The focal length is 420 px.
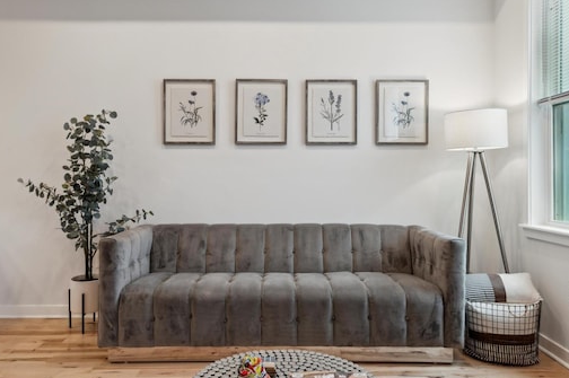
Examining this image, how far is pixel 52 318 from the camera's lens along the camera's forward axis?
10.9 feet

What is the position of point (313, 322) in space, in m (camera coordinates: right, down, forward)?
(0.17, 0.78, 2.48)

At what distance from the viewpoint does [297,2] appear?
3.41 metres

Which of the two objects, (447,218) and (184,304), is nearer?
(184,304)

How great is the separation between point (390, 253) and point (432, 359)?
0.78m

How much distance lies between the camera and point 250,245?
10.1 feet

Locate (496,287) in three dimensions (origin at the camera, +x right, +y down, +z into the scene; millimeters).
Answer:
(1347, 625, 2695)

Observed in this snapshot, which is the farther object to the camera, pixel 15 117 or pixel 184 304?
pixel 15 117

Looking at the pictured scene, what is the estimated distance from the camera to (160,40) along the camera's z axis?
338cm

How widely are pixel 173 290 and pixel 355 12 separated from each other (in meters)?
2.57

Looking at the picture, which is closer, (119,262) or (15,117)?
(119,262)

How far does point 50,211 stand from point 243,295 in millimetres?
1945

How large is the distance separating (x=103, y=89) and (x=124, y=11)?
66 centimetres

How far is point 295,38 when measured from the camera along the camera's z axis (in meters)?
3.42

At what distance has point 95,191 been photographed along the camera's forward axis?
3.03 metres

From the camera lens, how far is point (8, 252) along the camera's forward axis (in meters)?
3.37

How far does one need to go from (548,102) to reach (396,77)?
1.10m

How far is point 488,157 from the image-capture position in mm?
3462

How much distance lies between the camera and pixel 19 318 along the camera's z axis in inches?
131

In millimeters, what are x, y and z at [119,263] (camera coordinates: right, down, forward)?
(-987, 444, 2488)

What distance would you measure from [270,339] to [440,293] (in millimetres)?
1052
